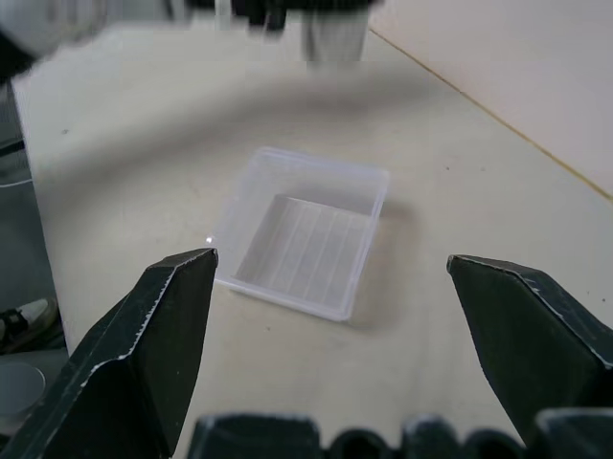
- At what distance from the camera does point column 296, row 332 appear?
- 24.4 cm
- At what distance from the camera does point column 169, row 291 appear?
- 7.1 cm
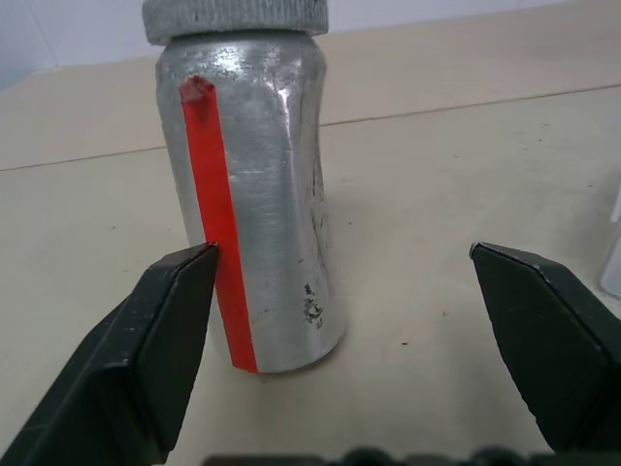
- At what distance from the camera does point column 197, row 267 appear?
- 8.7 cm
- At what distance from the camera does point column 89, row 347 appear?
- 6.1 cm
